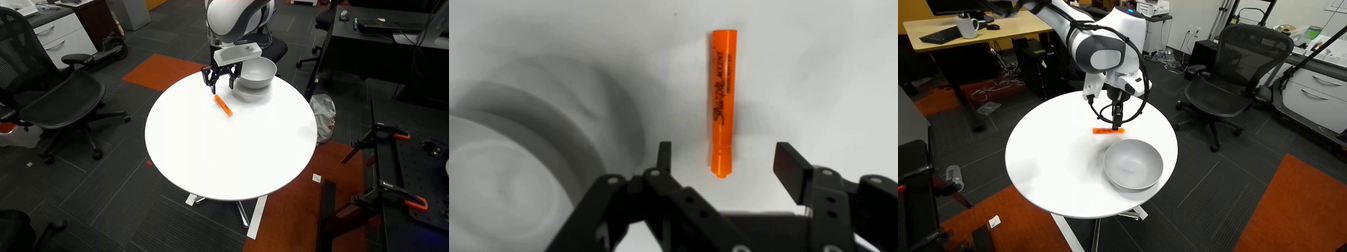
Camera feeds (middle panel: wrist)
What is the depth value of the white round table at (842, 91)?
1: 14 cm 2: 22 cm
2: 22 cm
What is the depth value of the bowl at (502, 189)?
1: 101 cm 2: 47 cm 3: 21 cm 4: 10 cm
3: 21 cm
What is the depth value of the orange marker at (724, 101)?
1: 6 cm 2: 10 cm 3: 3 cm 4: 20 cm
4: 20 cm
